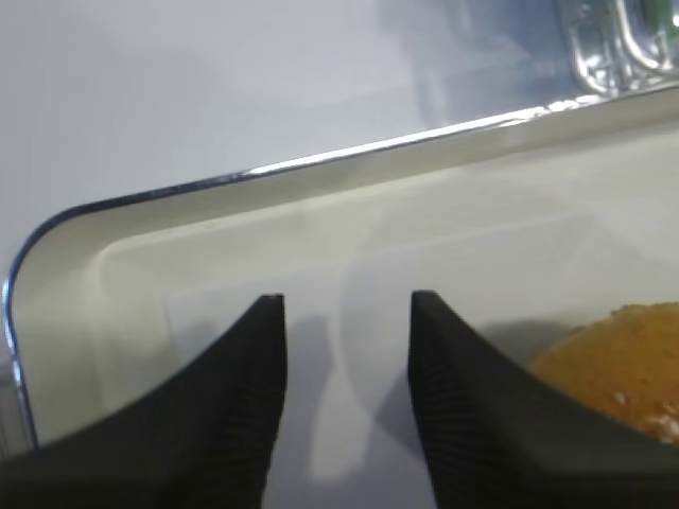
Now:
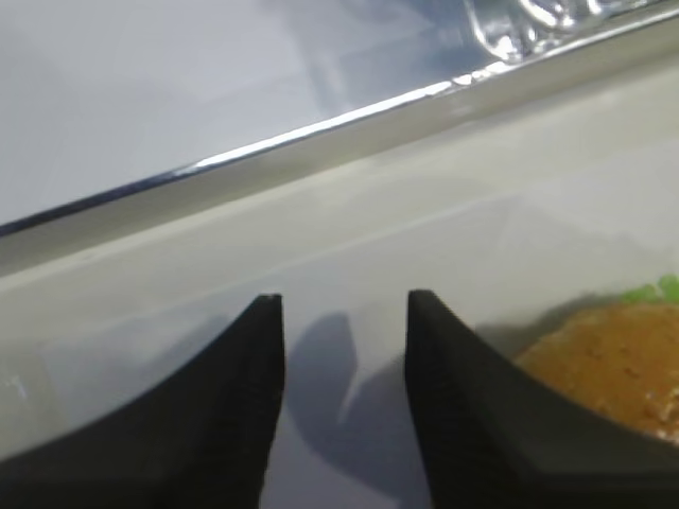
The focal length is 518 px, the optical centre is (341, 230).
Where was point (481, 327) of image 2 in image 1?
[545, 333]
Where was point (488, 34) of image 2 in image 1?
[589, 67]
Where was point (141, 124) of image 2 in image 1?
[266, 119]
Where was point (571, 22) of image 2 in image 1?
[669, 66]
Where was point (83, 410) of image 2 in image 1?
[187, 359]
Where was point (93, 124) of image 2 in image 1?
[226, 115]
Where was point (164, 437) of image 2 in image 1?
on the gripper
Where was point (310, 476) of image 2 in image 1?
[374, 447]
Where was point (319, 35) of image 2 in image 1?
[428, 56]
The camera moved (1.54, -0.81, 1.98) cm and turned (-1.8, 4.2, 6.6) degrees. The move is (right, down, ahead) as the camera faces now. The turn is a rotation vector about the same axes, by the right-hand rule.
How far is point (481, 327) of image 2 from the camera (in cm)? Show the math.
Same point in image 1: (545, 333)
Lens distortion: small
With the camera's turn undone = (545, 333) rotated by (1.8, -4.2, -6.6) degrees = (511, 293)
Shift in y = 293 - 327 = -34 px
Pixels from centre = 293 - 230 = 63 px
Depth = (focal length · move down - pixels from centre · move ahead) / shift = (518 · (-0.81) - 63 · 1.98) / (-34) = (-419.58 - 124.74) / (-34) = -544.32 / (-34) = 16.0 cm
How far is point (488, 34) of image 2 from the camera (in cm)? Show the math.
Same point in image 1: (589, 67)
Lens distortion: small
With the camera's turn undone = (589, 67) rotated by (1.8, -4.2, -6.6) degrees = (526, 29)
Shift in x = 526 - 488 = 38 px
Pixels from centre = 526 - 341 = 185 px
Depth = (focal length · move right - pixels from centre · move ahead) / shift = (518 · 1.54 - 185 · 1.98) / 38 = (797.72 - 366.3) / 38 = 431.42 / 38 = 11.4 cm
